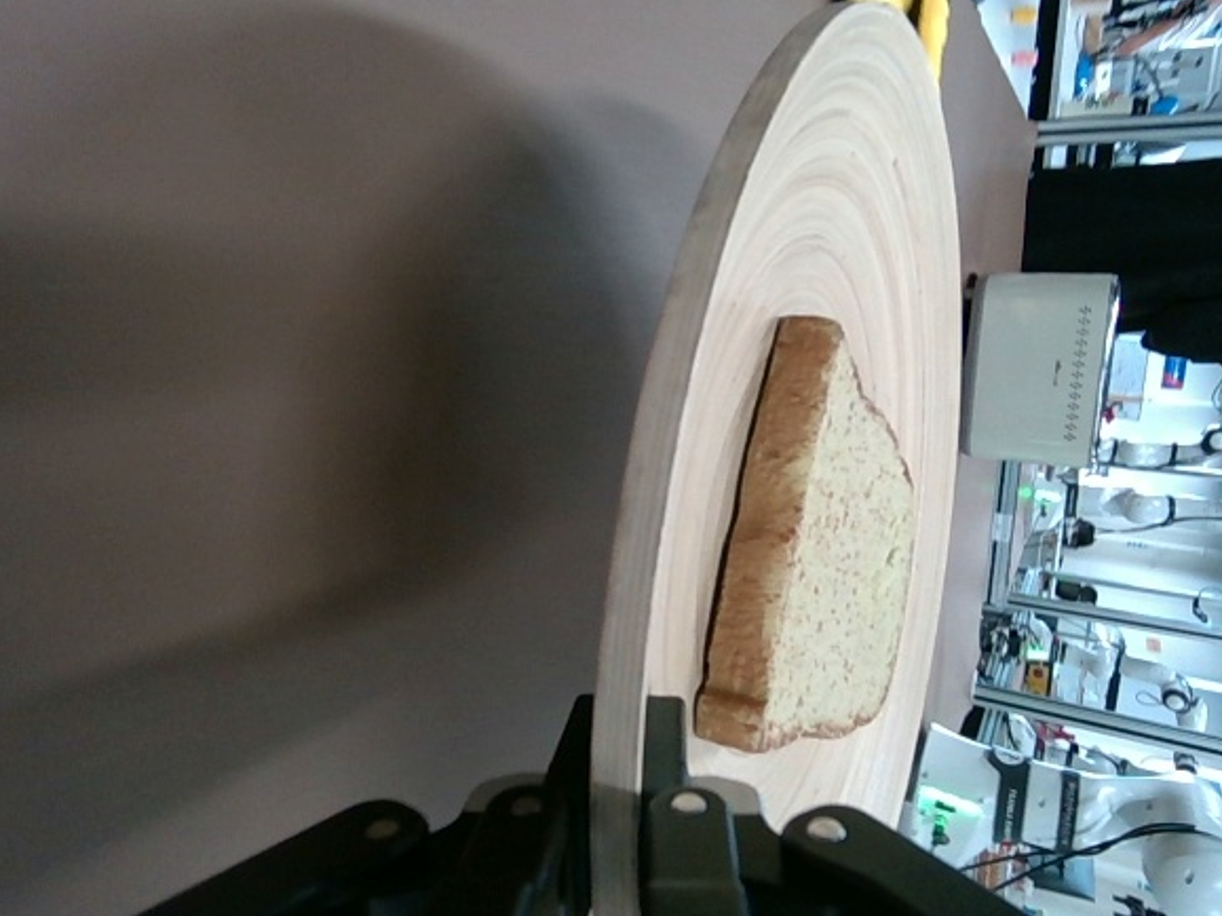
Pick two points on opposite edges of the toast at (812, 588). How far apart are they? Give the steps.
Physical span ≈ 10.4 cm
Endpoints: (780, 747), (856, 374)
Apparent span = sqrt((856 - 780)^2 + (747 - 374)^2) = 381 px
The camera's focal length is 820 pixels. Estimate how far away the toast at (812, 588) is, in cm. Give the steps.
Distance = focal length * physical span / apparent span = 820 * 10.4 / 381 = 22.4 cm
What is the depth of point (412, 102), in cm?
20.1
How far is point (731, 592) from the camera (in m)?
0.210
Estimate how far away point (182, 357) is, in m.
0.156
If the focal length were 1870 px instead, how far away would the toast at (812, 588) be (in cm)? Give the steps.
Distance = focal length * physical span / apparent span = 1870 * 10.4 / 381 = 51.0 cm
